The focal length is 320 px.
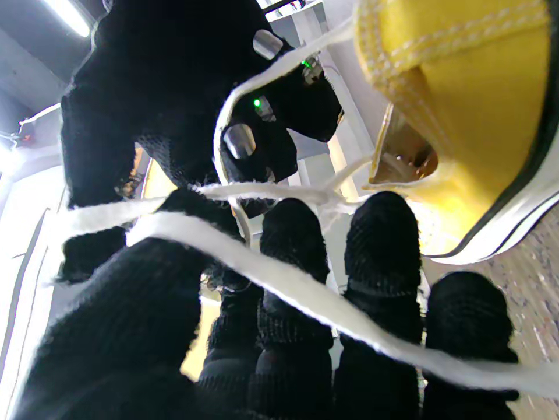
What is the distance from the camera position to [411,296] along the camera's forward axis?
89 millimetres

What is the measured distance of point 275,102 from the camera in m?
0.14

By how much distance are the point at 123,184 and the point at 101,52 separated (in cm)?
5.0

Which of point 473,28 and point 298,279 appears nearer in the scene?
point 473,28

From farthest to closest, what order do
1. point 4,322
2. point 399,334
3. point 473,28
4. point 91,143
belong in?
1. point 4,322
2. point 91,143
3. point 399,334
4. point 473,28

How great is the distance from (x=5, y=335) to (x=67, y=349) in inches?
34.06

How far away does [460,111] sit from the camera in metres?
0.07

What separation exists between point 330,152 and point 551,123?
24.58 inches

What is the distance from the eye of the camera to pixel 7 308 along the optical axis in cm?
74.1

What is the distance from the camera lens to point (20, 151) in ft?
3.63

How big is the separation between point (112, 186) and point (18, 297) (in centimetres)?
82.1

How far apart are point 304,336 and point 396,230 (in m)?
0.04

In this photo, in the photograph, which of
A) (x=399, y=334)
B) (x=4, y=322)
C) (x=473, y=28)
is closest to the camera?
(x=473, y=28)

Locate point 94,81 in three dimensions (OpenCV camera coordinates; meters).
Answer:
(-0.069, -0.048, 0.127)

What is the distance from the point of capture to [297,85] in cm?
14.6

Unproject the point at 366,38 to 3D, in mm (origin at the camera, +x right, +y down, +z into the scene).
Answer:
(18, -34, 64)

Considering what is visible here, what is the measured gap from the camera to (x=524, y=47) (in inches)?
2.16

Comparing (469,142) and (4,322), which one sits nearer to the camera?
(469,142)

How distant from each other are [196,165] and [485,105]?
117 mm

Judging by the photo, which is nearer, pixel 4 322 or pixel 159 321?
pixel 159 321

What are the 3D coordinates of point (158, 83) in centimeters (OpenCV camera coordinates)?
(-4.8, -5.1, 13.6)

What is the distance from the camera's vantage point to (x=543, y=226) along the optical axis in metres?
0.13

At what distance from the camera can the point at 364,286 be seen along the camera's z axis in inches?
3.51
